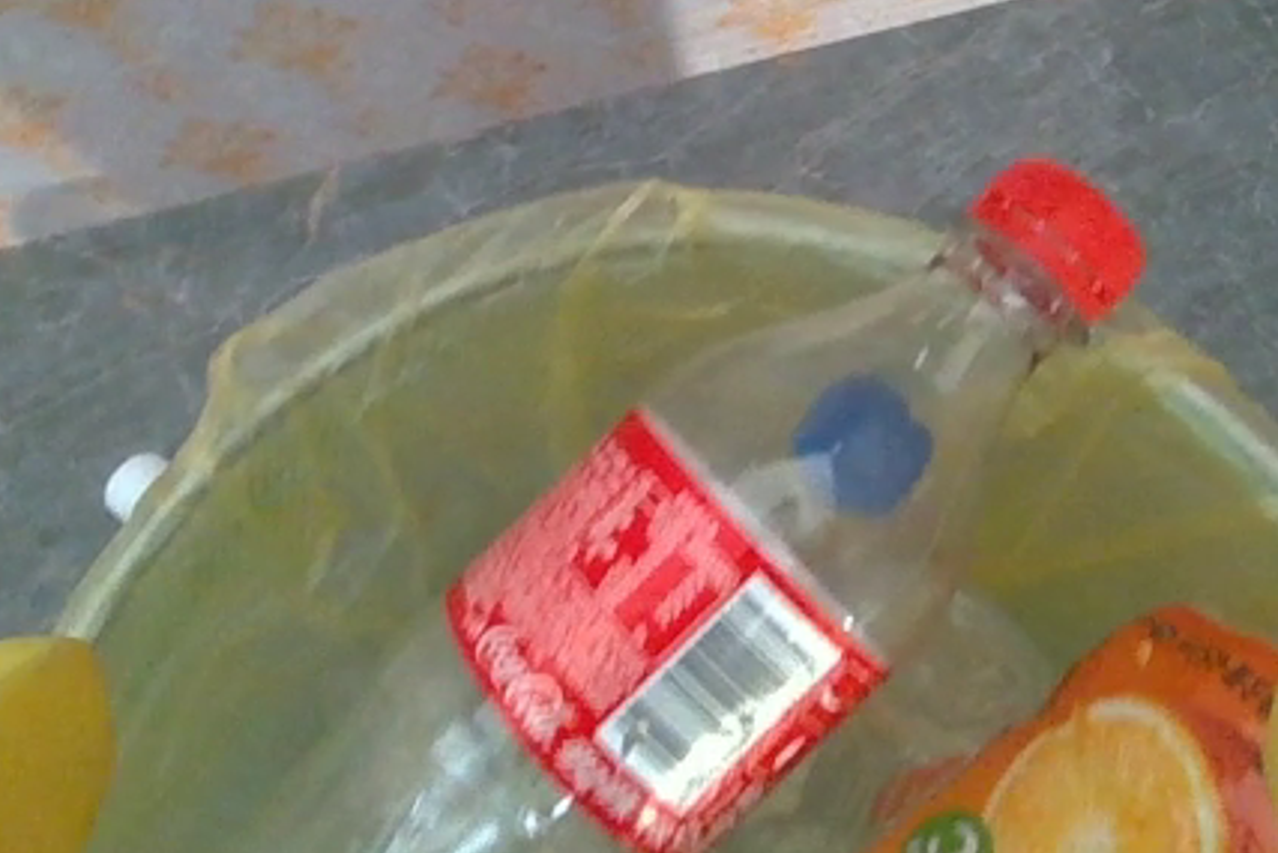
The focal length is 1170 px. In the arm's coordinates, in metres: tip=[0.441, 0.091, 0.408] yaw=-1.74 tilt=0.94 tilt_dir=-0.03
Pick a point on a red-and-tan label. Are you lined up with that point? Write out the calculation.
Red-and-tan label: at (644, 641)
Where the gripper would land if lowered vertically: (801, 768)
Offset right in the picture ≈ -0.021 m
Offset up in the picture ≈ 0.017 m
Picture right, in the arm's axes = (cos(yaw), sin(yaw)) = (cos(-1.74), sin(-1.74)) = (-0.168, -0.986)
Picture up, in the arm's axes = (-sin(yaw), cos(yaw)) = (0.986, -0.168)
Move = offset right × picture right + offset up × picture up = -0.021 × (-0.168, -0.986) + 0.017 × (0.986, -0.168) = (0.020, 0.018) m
Target = tip + move = (0.441, 0.091) + (0.020, 0.018) = (0.461, 0.109) m
Distance to move = √(0.020² + 0.018²) = 0.027 m
Lined up (within 0.02 m)? 0.027 ≥ 0.02, so no
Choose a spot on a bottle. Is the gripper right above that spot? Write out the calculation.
Bottle: at (695, 609)
Where the gripper would land if lowered vertically: (801, 768)
Offset right in the picture ≈ -0.014 m
Offset up in the picture ≈ 0.021 m
Picture right, in the arm's axes = (cos(yaw), sin(yaw)) = (cos(-1.74), sin(-1.74)) = (-0.168, -0.986)
Picture up, in the arm's axes = (-sin(yaw), cos(yaw)) = (0.986, -0.168)
Move = offset right × picture right + offset up × picture up = -0.014 × (-0.168, -0.986) + 0.021 × (0.986, -0.168) = (0.023, 0.010) m
Target = tip + move = (0.441, 0.091) + (0.023, 0.010) = (0.464, 0.101) m
Distance to move = √(0.023² + 0.010²) = 0.025 m
Lined up (within 0.02 m)? 0.025 ≥ 0.02, so no
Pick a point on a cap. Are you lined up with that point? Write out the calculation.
Cap: at (1037, 205)
Where the gripper would land if lowered vertically: (801, 768)
Offset right in the picture ≈ 0.043 m
Offset up in the picture ≈ 0.085 m
Picture right, in the arm's axes = (cos(yaw), sin(yaw)) = (cos(-1.74), sin(-1.74)) = (-0.168, -0.986)
Picture up, in the arm's axes = (-sin(yaw), cos(yaw)) = (0.986, -0.168)
Move = offset right × picture right + offset up × picture up = 0.043 × (-0.168, -0.986) + 0.085 × (0.986, -0.168) = (0.077, -0.057) m
Target = tip + move = (0.441, 0.091) + (0.077, -0.057) = (0.518, 0.034) m
Distance to move = √(0.077² + (-0.057)²) = 0.096 m
Lined up (within 0.02 m)? 0.096 ≥ 0.02, so no
